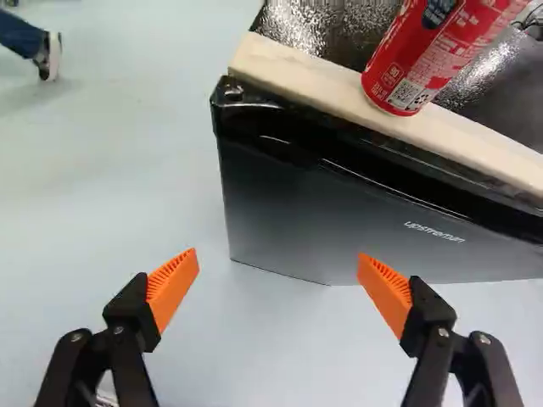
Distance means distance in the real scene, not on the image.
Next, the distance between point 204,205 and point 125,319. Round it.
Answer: 83 centimeters
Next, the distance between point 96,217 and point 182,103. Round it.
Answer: 69 centimeters
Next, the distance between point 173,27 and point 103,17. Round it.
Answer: 41 centimeters
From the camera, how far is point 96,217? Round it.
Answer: 78 centimeters
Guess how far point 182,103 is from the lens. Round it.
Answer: 106 centimeters
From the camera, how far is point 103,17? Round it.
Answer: 117 centimeters
